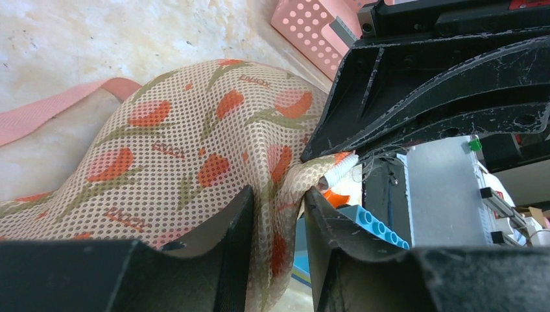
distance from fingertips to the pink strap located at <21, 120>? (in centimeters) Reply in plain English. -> Straight-line range from the fingertips to the pink strap located at <21, 120>: 18.5 centimetres.
